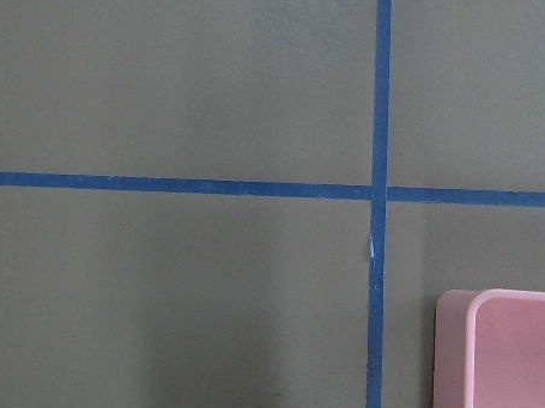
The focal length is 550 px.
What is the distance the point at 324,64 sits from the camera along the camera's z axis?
15.60 inches

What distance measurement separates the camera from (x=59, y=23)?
40.8 centimetres

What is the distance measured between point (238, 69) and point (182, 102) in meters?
0.05

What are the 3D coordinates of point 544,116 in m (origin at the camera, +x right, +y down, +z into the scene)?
(0.188, -0.061, 0.386)

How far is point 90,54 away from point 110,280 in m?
0.17

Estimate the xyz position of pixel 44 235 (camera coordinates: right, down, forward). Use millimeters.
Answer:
(-166, 23, 399)

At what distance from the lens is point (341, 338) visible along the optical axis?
38.5cm

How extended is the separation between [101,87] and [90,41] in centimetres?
3.7

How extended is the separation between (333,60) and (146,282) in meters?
0.21

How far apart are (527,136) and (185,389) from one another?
0.29 m

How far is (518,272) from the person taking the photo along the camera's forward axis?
1.253 ft

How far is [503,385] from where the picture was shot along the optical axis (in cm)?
37.7

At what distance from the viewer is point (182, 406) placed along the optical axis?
0.39 meters

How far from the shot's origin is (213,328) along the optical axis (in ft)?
1.28

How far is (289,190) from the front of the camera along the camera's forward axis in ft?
1.29

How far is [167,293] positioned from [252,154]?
11.5 cm

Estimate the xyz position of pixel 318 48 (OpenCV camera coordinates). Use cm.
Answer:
(3.3, -11.3, 39.7)

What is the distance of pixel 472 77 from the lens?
15.37 inches
